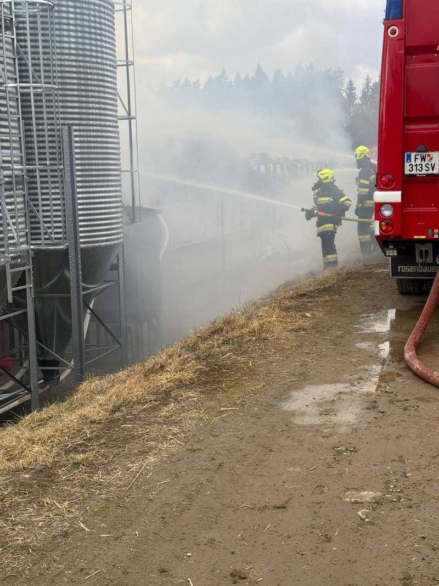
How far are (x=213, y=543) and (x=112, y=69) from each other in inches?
316

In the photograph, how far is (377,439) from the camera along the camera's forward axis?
349cm

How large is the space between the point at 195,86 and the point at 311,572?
249ft

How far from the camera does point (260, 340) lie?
5633 millimetres

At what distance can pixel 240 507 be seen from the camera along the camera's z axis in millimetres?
2881

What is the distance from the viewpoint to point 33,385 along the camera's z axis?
8000mm

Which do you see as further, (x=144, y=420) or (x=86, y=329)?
(x=86, y=329)

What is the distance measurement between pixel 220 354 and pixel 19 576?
2979 mm

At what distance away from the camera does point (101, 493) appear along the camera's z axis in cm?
306

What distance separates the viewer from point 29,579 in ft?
8.01

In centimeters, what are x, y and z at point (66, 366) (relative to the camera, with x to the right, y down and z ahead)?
(-228, 110, 947)

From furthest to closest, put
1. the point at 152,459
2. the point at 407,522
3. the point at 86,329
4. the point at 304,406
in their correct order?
the point at 86,329, the point at 304,406, the point at 152,459, the point at 407,522

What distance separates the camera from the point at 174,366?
497 cm

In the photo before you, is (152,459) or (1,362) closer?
(152,459)

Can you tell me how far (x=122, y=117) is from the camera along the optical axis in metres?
10.2

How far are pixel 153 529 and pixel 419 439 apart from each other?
157 cm

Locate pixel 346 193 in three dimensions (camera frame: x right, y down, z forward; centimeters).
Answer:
(523, -409, 2619)

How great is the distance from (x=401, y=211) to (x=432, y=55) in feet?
4.60

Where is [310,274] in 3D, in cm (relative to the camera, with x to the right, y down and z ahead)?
(161, -32, 1129)

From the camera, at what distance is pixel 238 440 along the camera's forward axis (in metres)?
3.61

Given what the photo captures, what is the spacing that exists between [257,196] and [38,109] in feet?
49.7

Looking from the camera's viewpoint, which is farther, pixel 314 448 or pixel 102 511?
pixel 314 448

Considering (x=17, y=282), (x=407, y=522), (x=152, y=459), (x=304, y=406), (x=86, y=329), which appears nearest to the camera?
(x=407, y=522)
